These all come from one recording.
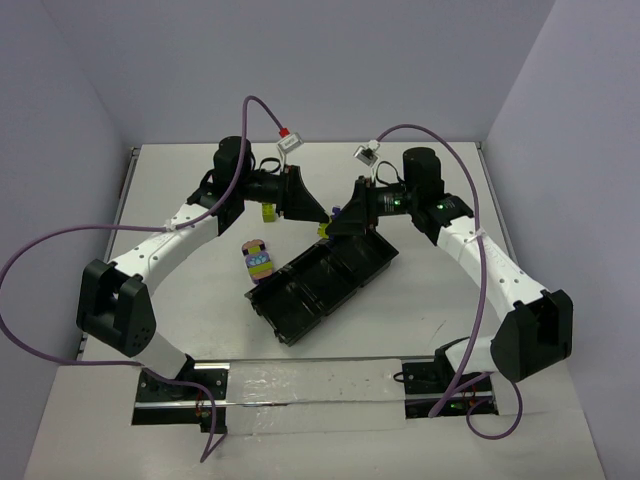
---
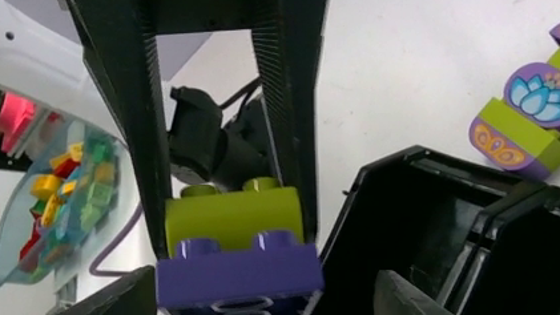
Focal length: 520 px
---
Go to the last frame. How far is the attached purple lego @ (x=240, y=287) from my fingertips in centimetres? 5.0
